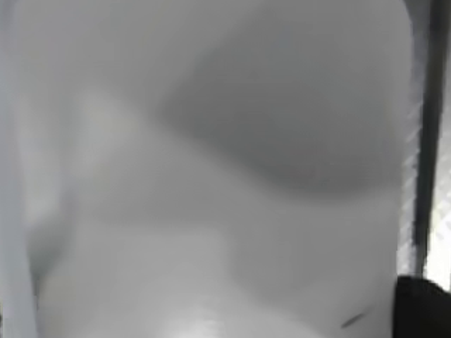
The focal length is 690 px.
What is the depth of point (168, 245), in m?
0.119
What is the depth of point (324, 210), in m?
0.115
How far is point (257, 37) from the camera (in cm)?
10.9
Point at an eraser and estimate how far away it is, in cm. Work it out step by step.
Pixel: (217, 249)
Edges: (28, 242), (396, 242)
Size in the image = 396 - 28 = 368 px
Real size: about 6.3 cm
Depth = focal length * real size / size in the image = 690 * 6.3 / 368 = 11.8 cm
